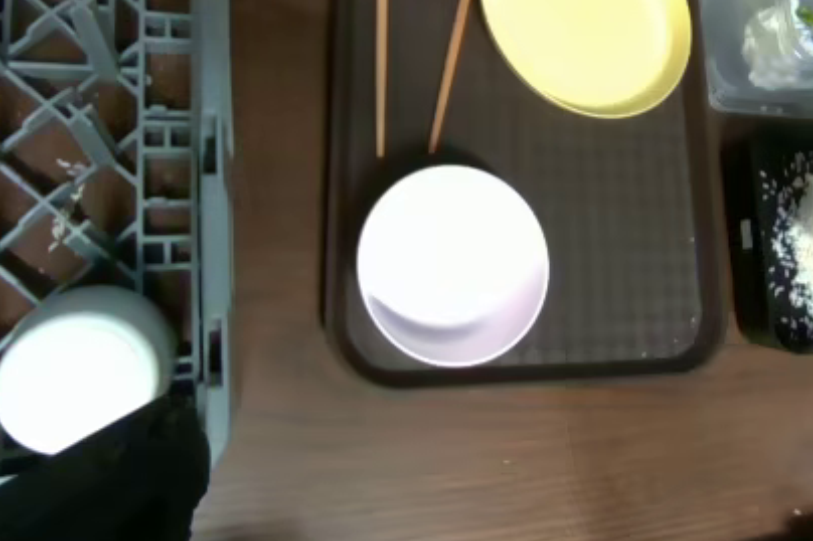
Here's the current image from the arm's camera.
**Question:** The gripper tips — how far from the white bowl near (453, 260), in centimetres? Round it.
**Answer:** 34 centimeters

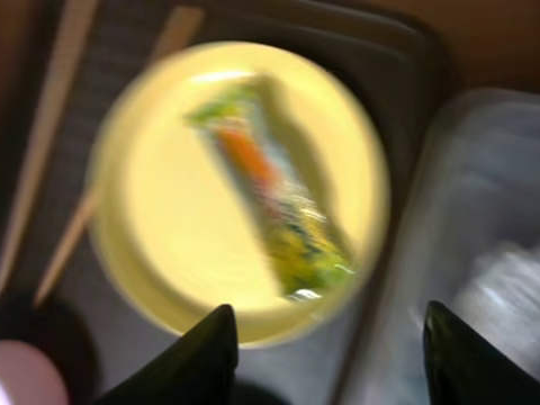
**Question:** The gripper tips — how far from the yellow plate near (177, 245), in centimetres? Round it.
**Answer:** 18 centimeters

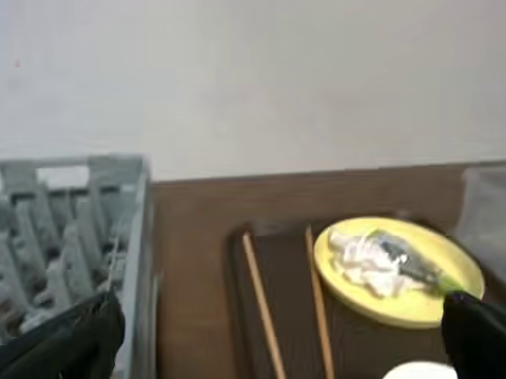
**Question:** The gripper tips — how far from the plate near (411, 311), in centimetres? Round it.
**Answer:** 30 centimeters

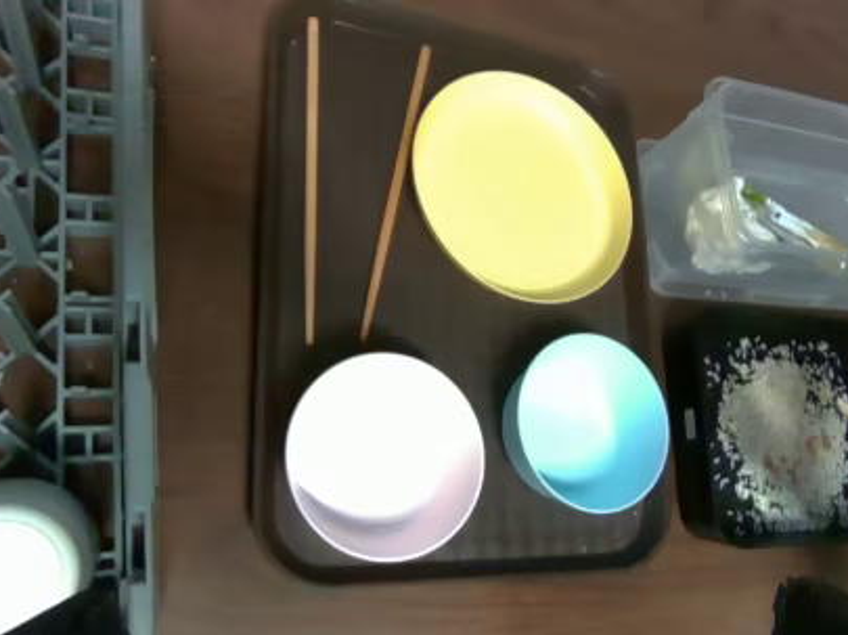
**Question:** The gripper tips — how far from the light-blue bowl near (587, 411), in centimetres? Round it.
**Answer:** 41 centimeters

